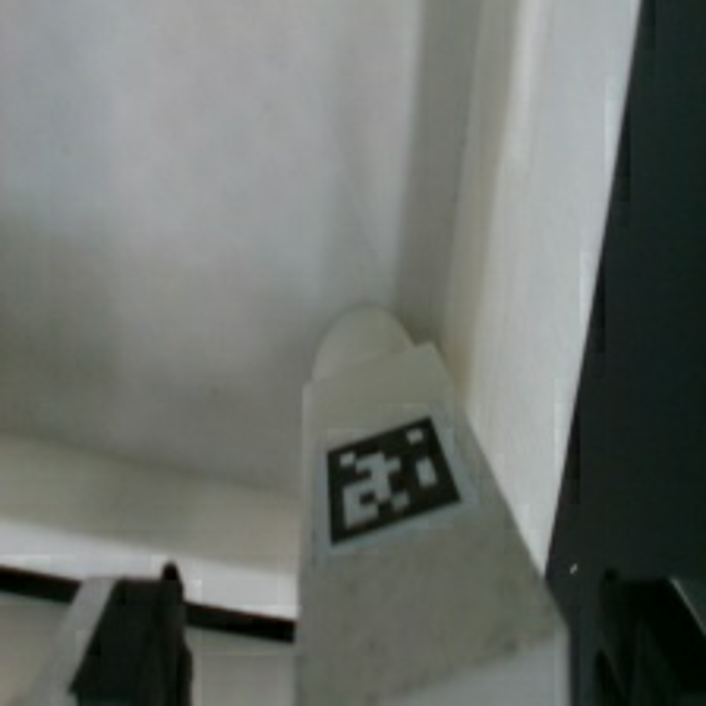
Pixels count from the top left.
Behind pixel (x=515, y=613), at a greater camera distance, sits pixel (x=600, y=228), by 0.06 meters.
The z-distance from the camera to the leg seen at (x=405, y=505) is 0.08 meters.
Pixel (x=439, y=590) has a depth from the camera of 0.07 meters.
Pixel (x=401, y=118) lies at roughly 0.13 meters from the camera.
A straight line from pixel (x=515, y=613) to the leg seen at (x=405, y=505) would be 0.02 meters long.
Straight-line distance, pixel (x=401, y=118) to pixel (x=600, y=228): 0.05 meters.
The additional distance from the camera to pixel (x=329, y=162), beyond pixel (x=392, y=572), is 0.06 meters.
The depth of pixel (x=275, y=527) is 0.14 meters.
